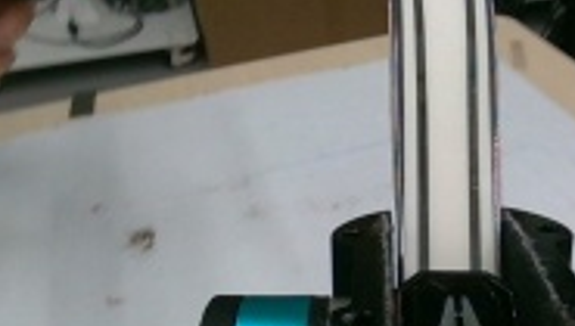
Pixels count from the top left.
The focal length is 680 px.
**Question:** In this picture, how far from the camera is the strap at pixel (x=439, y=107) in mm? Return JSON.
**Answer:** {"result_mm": 98}

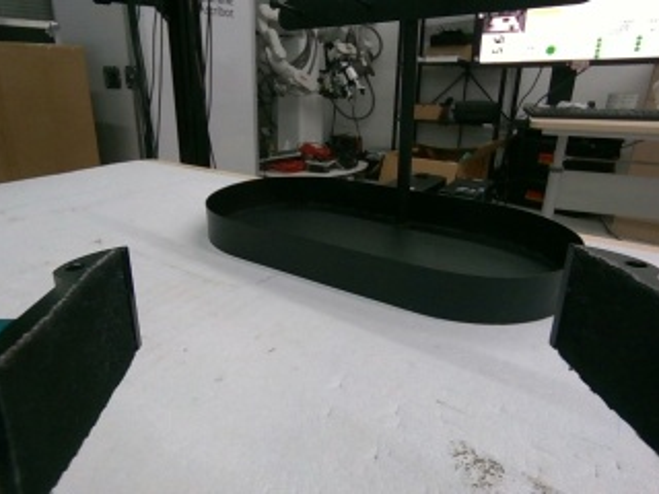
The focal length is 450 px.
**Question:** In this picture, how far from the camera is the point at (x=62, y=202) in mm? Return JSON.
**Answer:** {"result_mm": 474}

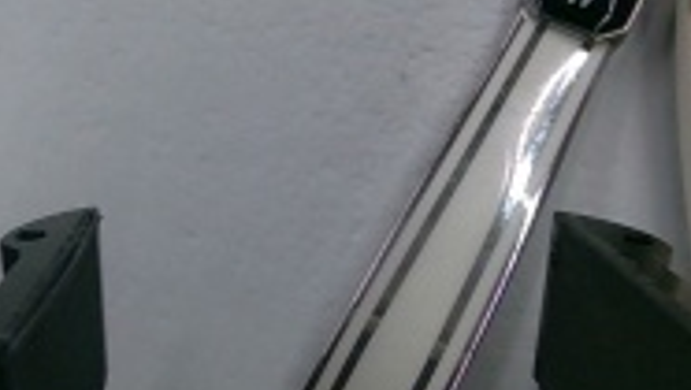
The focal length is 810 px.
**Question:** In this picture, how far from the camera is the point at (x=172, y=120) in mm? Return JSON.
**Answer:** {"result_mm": 136}

